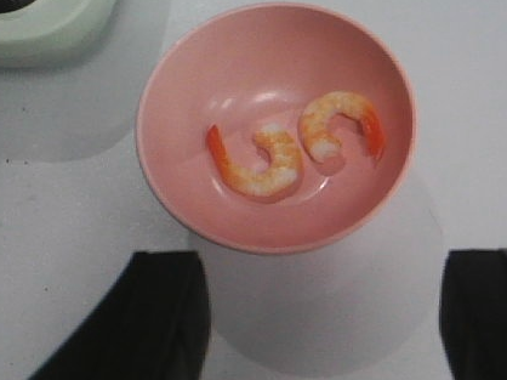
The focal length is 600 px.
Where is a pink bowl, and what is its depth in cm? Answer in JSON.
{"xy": [245, 72], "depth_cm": 33.2}
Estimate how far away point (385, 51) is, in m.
0.302
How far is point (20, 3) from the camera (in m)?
0.311
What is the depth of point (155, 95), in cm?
29.4
